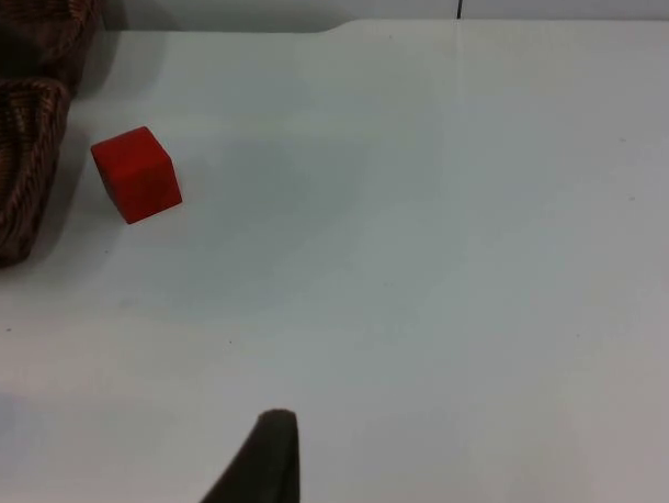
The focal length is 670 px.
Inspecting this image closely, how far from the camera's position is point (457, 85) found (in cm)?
66.2

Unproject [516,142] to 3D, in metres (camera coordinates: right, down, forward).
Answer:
(0.161, -0.097, 0.603)

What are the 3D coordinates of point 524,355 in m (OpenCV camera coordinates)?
(0.129, 0.071, 0.455)

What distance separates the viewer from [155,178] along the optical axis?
52.7 cm

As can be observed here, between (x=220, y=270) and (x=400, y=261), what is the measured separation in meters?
0.138

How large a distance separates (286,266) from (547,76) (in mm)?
341

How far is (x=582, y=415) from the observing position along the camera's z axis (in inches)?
16.72

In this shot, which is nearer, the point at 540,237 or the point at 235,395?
the point at 235,395

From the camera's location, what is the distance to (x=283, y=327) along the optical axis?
1.558 ft

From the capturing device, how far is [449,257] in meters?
0.516

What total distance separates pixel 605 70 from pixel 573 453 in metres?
0.415

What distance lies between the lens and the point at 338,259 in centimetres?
51.6

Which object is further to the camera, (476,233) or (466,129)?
(466,129)

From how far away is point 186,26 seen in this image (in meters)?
0.769

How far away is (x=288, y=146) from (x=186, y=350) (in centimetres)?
22.6

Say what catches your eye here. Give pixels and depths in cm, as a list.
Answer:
- red cube (137,175): 51.6 cm

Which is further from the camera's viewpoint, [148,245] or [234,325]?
[148,245]

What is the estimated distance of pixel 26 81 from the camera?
567mm
